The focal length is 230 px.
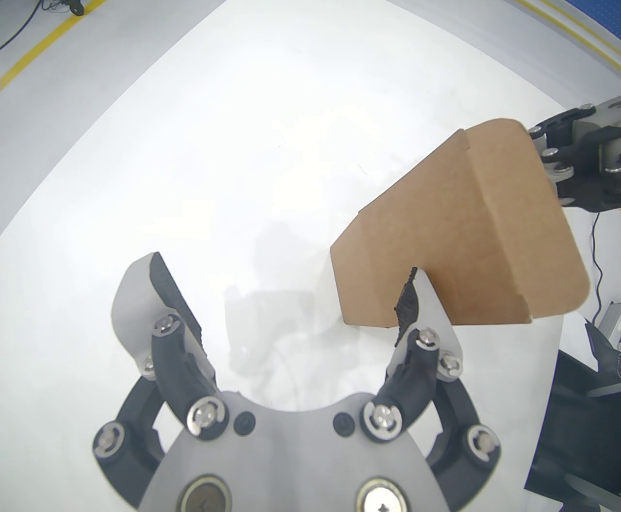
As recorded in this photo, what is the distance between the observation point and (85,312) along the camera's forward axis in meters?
0.203

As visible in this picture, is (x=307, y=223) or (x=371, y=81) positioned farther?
(x=371, y=81)

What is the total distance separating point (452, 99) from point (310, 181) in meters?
0.265

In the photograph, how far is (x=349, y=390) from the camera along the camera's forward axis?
0.699 ft

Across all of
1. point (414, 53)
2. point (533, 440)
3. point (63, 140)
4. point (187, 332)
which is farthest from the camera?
point (414, 53)

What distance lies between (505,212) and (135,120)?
0.344 meters

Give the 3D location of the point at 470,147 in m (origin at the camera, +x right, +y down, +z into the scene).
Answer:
(0.069, -0.045, 0.088)

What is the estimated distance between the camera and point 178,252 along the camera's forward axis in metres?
0.226

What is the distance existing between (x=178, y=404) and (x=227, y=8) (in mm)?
490

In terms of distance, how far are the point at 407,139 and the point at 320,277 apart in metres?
0.217

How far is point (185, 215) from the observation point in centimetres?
23.5

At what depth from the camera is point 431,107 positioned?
0.311 meters

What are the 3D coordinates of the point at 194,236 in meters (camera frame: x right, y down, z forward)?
(-0.102, -0.024, 0.232)

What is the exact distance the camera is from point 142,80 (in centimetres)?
26.7

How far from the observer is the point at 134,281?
85 millimetres

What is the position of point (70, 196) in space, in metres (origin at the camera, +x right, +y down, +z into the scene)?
(-0.234, -0.066, 0.225)

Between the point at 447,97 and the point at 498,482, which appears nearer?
the point at 498,482

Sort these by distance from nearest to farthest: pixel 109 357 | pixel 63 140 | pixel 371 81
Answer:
pixel 109 357 < pixel 63 140 < pixel 371 81

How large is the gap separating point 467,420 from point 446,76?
457 mm

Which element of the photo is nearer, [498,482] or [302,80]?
[498,482]

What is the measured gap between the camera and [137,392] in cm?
7.6

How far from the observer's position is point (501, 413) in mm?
223

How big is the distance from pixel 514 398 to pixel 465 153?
28.8 cm
